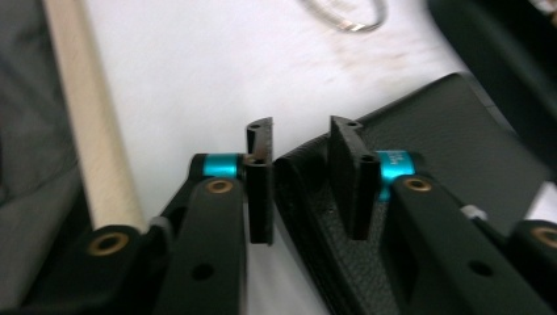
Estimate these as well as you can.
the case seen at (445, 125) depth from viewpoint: 17.3 centimetres
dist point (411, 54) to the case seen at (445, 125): 8.9 centimetres
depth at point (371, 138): 13.9 centimetres
